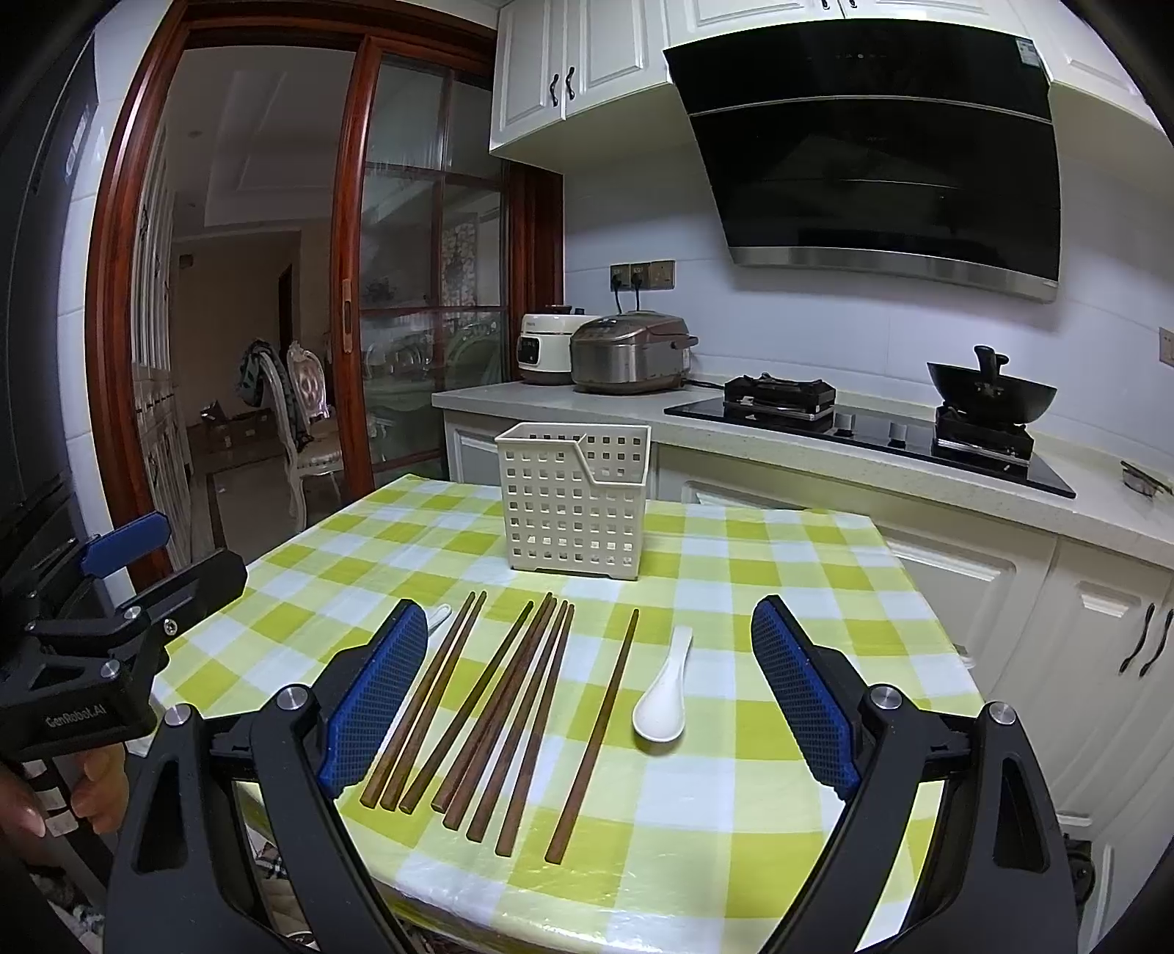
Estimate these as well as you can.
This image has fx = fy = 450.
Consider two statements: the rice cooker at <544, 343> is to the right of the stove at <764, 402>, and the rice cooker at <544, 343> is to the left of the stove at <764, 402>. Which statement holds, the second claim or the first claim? the second claim
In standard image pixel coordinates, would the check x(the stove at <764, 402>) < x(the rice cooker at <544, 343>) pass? no
